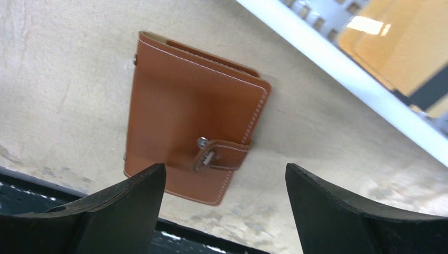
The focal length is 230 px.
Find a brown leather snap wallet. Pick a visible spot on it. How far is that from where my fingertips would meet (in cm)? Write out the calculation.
Where the fingertips would meet: pixel (225, 170), depth ≈ 14.8 cm
Brown leather snap wallet: pixel (199, 96), depth ≈ 13.2 cm
Ahead = object depth - fingertip depth = 13.2 - 14.8 = -1.6 cm
Right of the fingertips ≈ -1.4 cm
Down from the fingertips ≈ -4.5 cm
Distance = √(ahead² + right² + down²) = √((-1.6)² + (-1.4)² + (-4.5)²) = 5.0 cm
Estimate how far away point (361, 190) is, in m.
0.169
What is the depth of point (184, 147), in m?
0.150
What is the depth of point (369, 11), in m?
0.088
